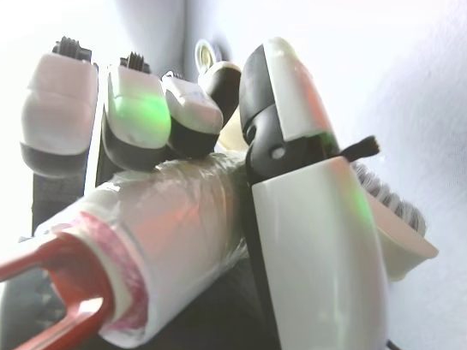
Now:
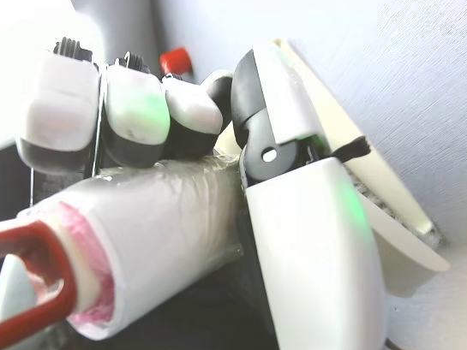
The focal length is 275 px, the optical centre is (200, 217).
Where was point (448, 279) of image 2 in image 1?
[390, 302]
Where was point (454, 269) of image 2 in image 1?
[391, 295]
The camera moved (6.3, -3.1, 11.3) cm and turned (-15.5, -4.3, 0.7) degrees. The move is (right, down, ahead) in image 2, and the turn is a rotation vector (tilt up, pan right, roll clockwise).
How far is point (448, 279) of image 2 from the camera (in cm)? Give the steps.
In image 1: (390, 302)
Lens distortion: too large to triangulate
Estimated depth ≈ 18.0 cm
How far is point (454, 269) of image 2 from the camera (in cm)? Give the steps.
In image 1: (391, 295)
Lens distortion: too large to triangulate
Estimated depth ≈ 17.2 cm
